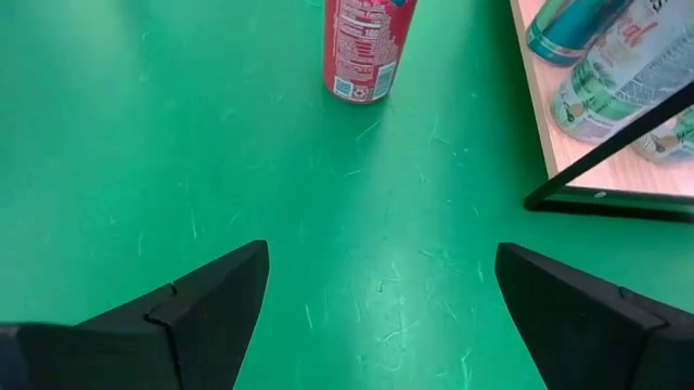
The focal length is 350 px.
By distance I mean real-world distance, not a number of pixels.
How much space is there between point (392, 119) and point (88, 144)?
0.823 feet

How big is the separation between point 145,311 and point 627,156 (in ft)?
1.077

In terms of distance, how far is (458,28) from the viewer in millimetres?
378

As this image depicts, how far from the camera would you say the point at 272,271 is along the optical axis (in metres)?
0.250

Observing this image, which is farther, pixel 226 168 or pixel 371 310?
pixel 226 168

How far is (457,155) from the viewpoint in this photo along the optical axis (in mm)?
309

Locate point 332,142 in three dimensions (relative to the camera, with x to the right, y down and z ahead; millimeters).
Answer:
(-15, -47, 301)

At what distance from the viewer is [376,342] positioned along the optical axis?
23.8cm

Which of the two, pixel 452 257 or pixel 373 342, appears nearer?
pixel 373 342

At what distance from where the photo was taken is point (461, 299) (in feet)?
0.841

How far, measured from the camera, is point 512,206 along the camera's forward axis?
294mm

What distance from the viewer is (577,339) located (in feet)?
0.241

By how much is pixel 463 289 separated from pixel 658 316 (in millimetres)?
204

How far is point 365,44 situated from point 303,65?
0.093 metres

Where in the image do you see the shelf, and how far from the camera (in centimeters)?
(607,172), 26.1 centimeters

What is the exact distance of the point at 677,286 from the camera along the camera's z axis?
0.279m

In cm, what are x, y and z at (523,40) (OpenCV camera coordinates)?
(16.1, -14.5, 32.4)
